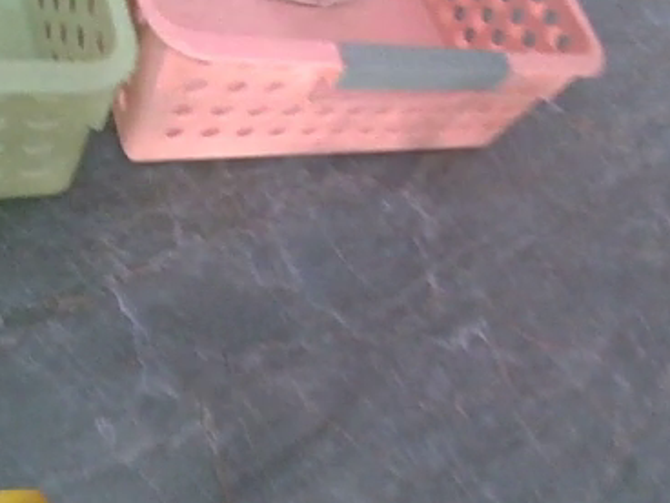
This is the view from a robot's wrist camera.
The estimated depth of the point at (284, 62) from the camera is 0.236 meters.
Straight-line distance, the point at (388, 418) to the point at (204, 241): 0.102 meters.
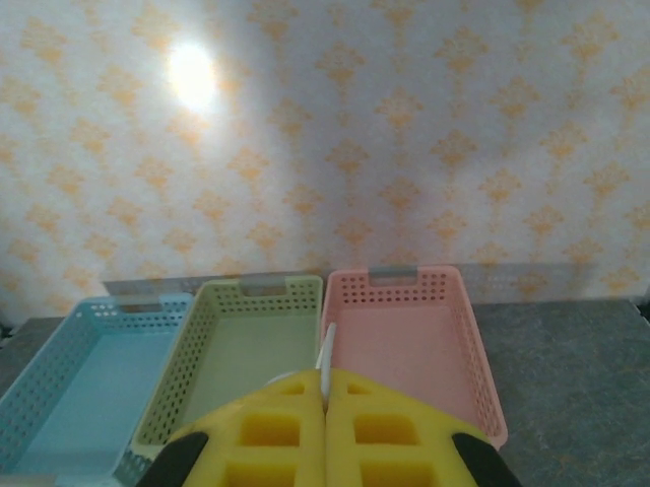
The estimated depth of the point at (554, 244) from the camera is 0.616 meters.
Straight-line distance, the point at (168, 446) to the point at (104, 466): 0.595 meters.
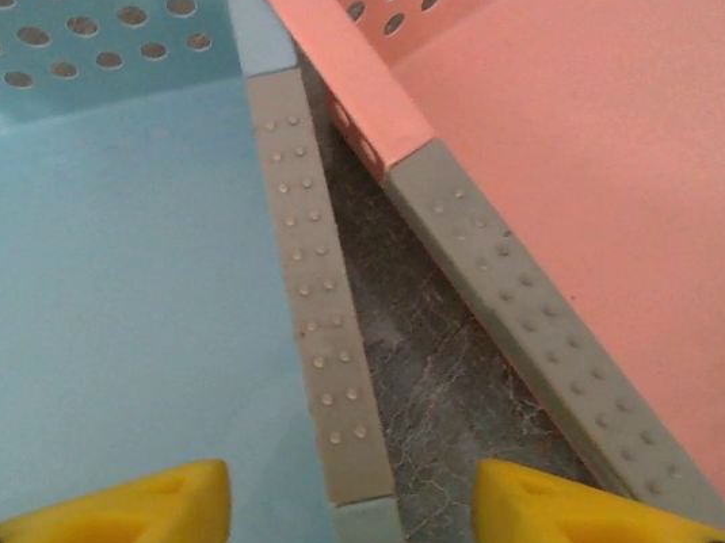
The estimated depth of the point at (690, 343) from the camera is 0.171 meters.
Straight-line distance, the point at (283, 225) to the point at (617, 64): 0.157 meters.
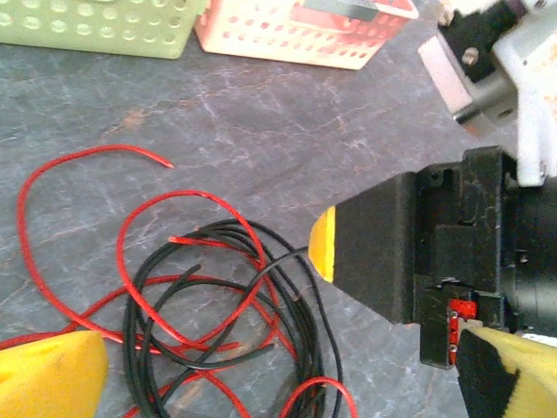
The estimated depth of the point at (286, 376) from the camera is 0.223 meters.
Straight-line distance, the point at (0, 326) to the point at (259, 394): 0.134 meters.
